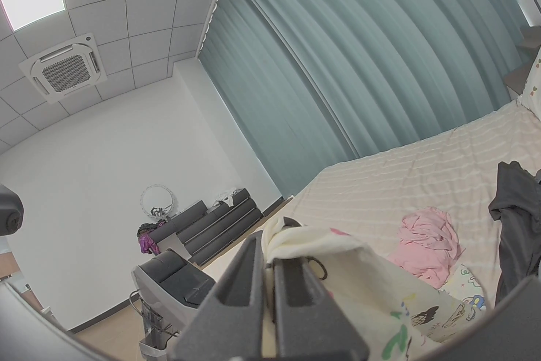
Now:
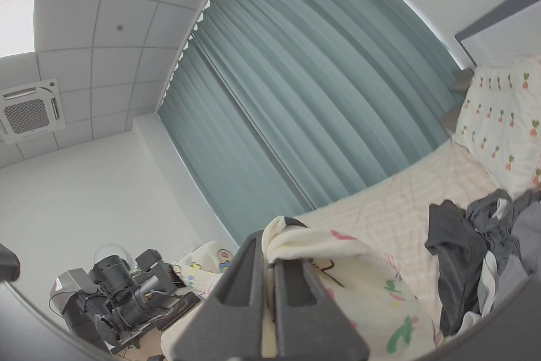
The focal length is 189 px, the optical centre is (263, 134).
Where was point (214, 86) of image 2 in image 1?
[258, 24]
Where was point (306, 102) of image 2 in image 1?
[360, 40]
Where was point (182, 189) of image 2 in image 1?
[225, 132]
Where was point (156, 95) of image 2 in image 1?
[196, 39]
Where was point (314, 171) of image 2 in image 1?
[364, 118]
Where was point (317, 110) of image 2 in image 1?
[372, 49]
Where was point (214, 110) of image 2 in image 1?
[258, 50]
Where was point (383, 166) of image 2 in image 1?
[439, 119]
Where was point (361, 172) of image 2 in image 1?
[415, 123]
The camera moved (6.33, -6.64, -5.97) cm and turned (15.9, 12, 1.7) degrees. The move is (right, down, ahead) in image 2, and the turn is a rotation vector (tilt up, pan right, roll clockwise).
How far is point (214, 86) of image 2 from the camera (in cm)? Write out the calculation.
In image 1: (258, 24)
Lens distortion: too large to triangulate
Estimated depth ~ 218.0 cm
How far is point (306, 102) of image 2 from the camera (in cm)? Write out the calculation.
In image 1: (360, 40)
Lens distortion: too large to triangulate
Estimated depth ~ 159.1 cm
